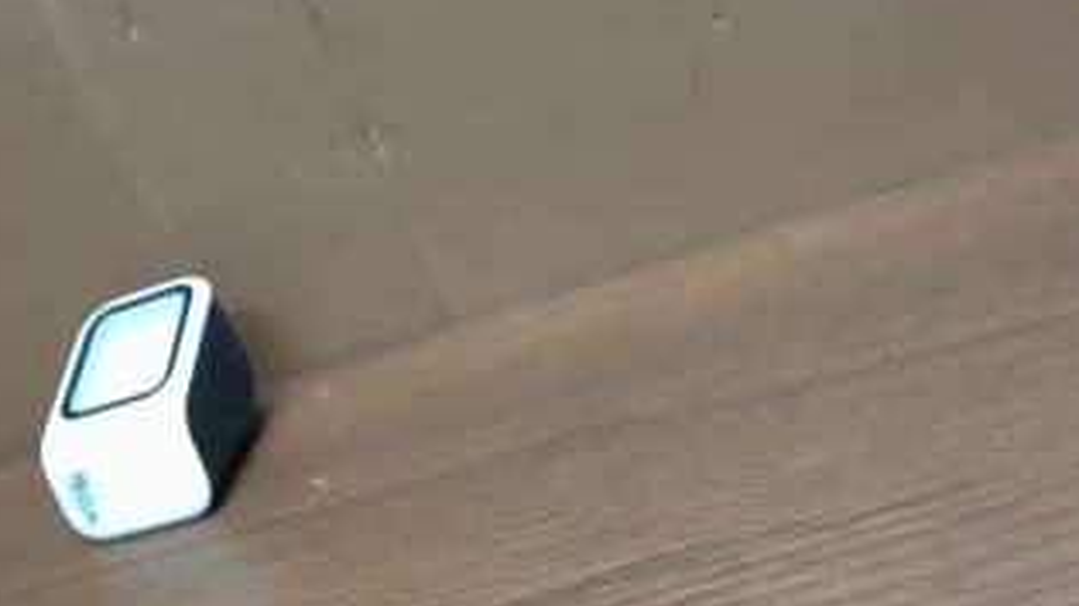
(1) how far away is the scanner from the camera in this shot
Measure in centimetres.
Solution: 56.2 cm
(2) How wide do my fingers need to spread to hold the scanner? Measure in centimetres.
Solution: 11.9 cm
